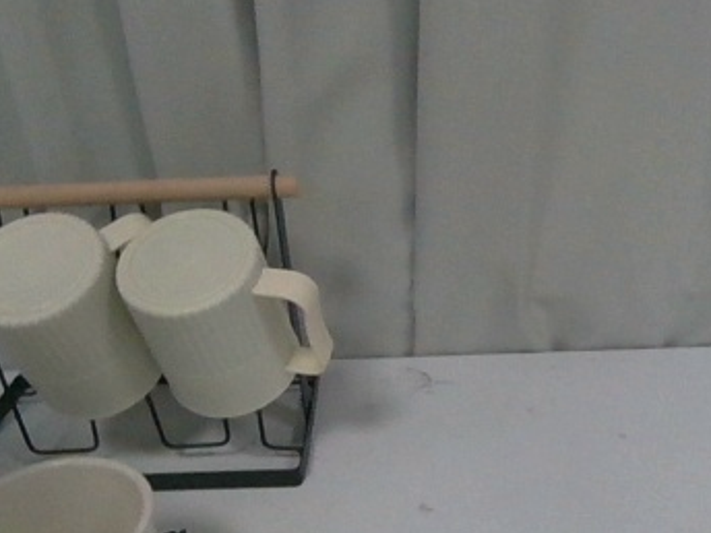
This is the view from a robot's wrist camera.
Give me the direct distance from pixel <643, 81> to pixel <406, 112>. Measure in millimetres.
149 mm
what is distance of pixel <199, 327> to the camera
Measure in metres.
0.426 m
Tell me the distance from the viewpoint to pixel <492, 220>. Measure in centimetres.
56.2 cm
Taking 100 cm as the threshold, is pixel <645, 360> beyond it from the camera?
no
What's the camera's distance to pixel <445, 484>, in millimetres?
496 mm
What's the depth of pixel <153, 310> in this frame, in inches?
16.5 in
